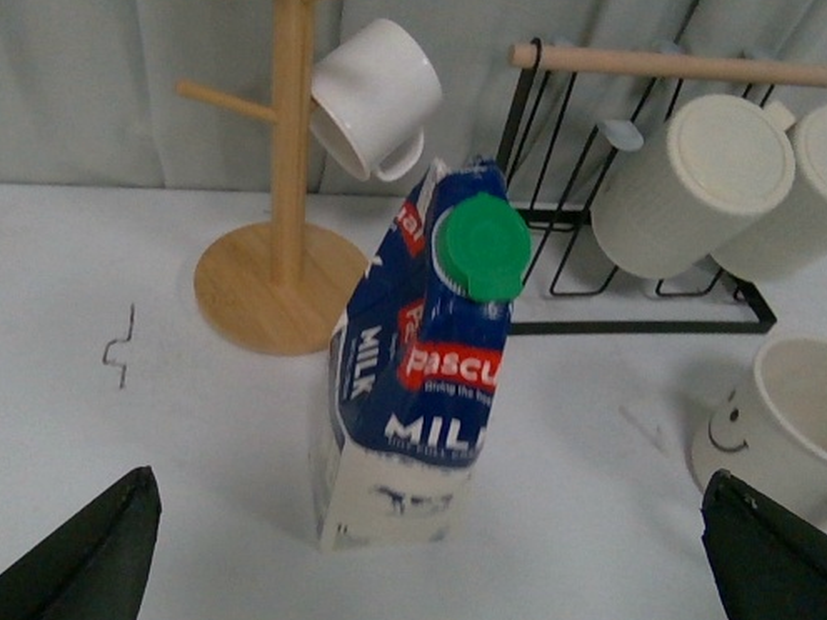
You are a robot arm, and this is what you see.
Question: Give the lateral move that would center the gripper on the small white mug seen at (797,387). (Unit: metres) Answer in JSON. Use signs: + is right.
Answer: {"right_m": 0.26}

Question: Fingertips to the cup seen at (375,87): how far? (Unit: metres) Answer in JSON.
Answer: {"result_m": 0.31}

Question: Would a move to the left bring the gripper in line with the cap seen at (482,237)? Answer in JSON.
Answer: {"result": false}

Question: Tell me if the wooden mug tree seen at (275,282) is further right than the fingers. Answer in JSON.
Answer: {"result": false}

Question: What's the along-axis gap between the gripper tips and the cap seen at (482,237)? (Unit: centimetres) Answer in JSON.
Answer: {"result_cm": 12}

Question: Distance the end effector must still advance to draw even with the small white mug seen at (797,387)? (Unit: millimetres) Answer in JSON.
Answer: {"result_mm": 252}

